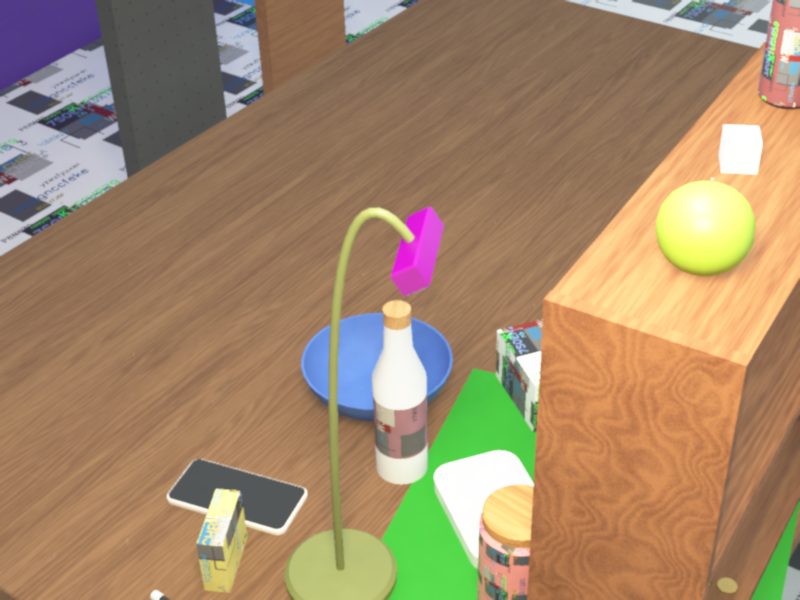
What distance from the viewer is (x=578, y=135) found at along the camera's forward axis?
2067 mm

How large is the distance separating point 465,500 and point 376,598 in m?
0.178

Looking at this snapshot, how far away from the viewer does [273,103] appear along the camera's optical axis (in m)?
2.184

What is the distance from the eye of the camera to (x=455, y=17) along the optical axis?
8.047ft

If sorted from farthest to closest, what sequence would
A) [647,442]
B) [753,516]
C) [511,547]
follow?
[753,516] > [511,547] > [647,442]

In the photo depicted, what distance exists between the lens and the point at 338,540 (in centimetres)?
127.9

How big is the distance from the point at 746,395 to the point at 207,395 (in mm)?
690

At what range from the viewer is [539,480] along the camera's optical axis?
3.403 feet

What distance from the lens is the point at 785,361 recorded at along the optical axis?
47.87 inches

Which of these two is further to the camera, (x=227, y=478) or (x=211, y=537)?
(x=227, y=478)

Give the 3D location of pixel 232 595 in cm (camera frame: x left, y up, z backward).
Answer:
(17.6, -31.1, -130.8)

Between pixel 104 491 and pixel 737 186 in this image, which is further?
pixel 104 491

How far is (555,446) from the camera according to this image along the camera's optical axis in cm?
100.5

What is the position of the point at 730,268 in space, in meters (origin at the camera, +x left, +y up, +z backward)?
(-0.246, 0.023, -0.925)

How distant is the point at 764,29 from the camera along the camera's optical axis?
3.851 meters

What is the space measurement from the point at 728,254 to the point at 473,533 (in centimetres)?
56.2

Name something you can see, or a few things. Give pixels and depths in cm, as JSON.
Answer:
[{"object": "bottle", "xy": [399, 401], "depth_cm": 135.4}, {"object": "jar", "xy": [505, 543], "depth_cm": 117.3}]

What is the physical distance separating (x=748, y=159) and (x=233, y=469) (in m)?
0.703
